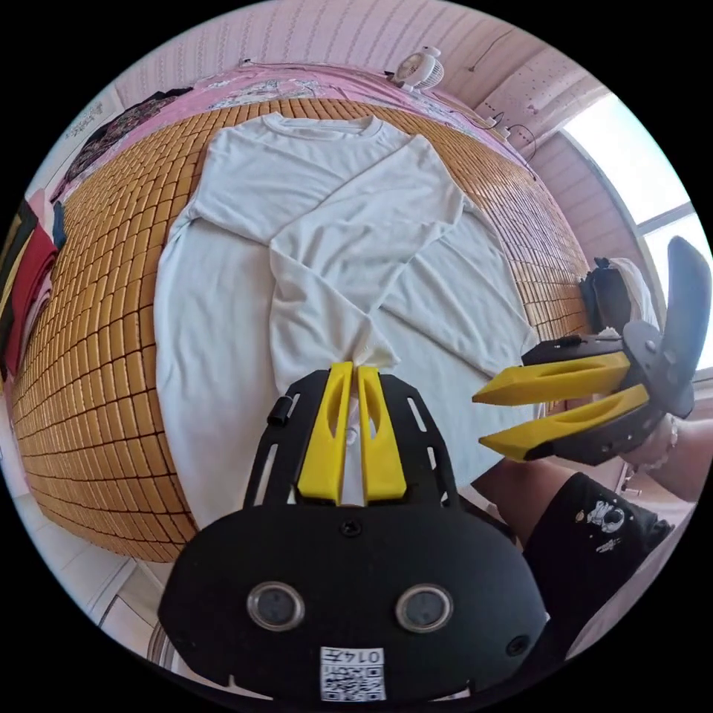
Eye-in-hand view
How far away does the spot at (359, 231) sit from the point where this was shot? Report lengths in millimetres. 210 mm
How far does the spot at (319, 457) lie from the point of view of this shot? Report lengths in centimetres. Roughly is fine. 7 cm
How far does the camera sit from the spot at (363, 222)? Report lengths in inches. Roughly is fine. 8 in
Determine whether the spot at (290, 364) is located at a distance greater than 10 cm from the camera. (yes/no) yes
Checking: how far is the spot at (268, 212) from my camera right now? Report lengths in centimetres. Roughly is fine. 18 cm
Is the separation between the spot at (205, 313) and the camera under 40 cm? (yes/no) yes
